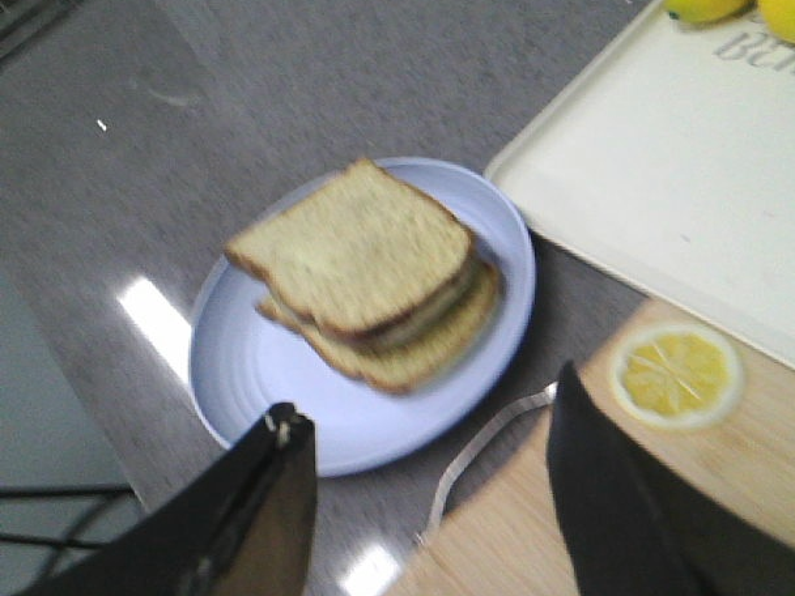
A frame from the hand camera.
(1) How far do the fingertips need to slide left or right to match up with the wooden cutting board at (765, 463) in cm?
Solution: right: 15
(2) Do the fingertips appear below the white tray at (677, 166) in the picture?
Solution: yes
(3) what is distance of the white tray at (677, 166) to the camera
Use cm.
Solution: 40
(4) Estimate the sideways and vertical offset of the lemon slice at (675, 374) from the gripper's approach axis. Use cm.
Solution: right: 12, then down: 9
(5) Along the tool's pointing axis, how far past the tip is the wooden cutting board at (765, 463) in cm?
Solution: 14
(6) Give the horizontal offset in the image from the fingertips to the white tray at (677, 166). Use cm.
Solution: right: 16
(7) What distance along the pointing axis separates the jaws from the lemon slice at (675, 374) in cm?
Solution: 18
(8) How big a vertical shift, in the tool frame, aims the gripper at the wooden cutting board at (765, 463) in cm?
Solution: down: 11
